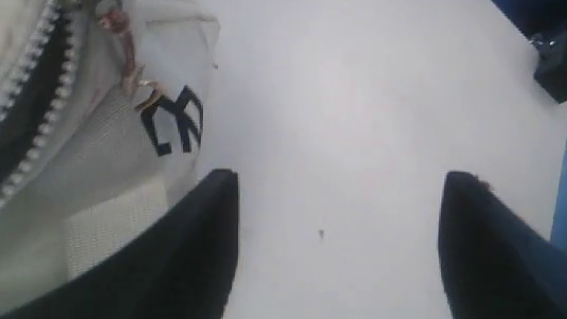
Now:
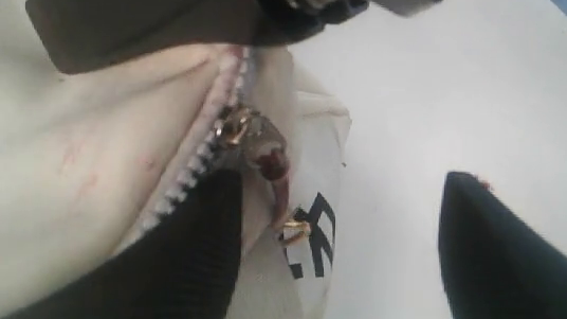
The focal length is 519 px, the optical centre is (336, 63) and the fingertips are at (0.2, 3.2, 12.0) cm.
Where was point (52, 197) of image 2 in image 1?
out of view
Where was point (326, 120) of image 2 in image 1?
[192, 24]
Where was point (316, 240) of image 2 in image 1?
[183, 122]
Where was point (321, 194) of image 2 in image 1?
[188, 86]
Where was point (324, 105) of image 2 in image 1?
[189, 10]
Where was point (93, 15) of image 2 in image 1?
out of view
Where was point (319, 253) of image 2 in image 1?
[187, 133]
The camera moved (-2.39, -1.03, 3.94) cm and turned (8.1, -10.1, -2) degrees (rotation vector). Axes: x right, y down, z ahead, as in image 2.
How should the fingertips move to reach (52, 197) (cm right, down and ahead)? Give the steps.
In image 1: out of view, so can't triangulate
Depth ~ 11.6 cm
Right of the camera = (x - centre x) * depth / focal length = (52 - 336) * 11.6 / 519 = -6.3 cm
Down from the camera = (y - centre y) * depth / focal length = (197 - 63) * 11.6 / 519 = 3.0 cm
Offset = (right, down, depth) - fingertips = (-6.3, 3.0, 11.6) - (0.2, 3.2, 12.0) = (-6.5, -0.2, -0.4) cm
Would closing now pinch that exact spot? no
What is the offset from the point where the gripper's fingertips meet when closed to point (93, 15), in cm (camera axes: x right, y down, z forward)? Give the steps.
In image 1: out of view, so can't triangulate
Depth ~ 10.8 cm
Right of the camera = (x - centre x) * depth / focal length = (93 - 336) * 10.8 / 519 = -5.1 cm
Down from the camera = (y - centre y) * depth / focal length = (15 - 63) * 10.8 / 519 = -1.0 cm
Offset = (right, down, depth) - fingertips = (-5.1, -1.0, 10.8) - (0.2, 3.2, 12.0) = (-5.3, -4.2, -1.2) cm
Would closing now pinch that exact spot? no
